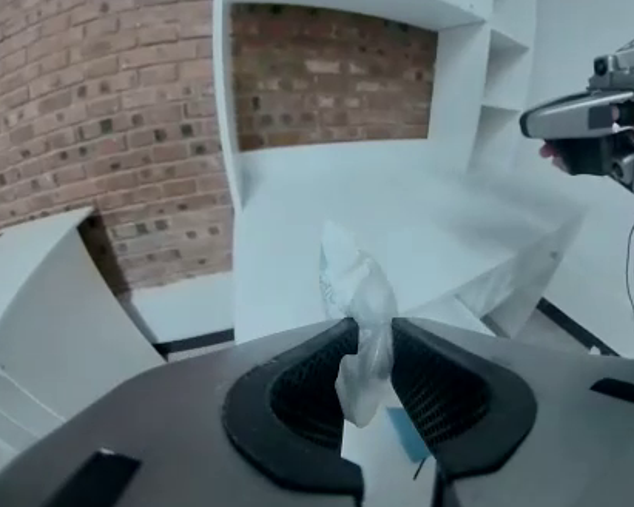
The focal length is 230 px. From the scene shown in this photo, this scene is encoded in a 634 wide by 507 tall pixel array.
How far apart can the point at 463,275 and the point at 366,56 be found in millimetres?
785

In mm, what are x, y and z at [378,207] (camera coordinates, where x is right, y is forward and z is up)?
(141, 515, 105)

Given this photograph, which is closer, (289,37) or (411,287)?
(411,287)

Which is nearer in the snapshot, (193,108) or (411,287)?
(411,287)

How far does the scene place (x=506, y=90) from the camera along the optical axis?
570mm

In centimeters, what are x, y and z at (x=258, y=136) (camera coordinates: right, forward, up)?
(-20.7, 71.6, 37.9)

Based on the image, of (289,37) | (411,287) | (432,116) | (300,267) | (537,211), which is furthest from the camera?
(432,116)

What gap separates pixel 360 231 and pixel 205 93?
63.3 cm

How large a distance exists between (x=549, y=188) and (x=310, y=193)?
2.813ft

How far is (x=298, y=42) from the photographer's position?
1.823 ft

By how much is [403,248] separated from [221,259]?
788 millimetres

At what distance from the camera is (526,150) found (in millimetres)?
832

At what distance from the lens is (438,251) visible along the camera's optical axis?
376mm

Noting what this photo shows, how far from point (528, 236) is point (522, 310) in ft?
2.268

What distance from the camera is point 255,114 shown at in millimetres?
672

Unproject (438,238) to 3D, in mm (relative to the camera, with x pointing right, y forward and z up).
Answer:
(231, 406, 24)

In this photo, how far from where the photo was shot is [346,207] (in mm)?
523

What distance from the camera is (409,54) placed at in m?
0.633

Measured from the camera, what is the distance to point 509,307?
2.816 feet

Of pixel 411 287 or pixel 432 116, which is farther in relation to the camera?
pixel 432 116

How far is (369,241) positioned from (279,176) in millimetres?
416

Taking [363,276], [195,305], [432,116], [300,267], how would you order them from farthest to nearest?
[195,305] > [432,116] > [300,267] > [363,276]

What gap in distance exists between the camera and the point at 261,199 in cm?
58.0
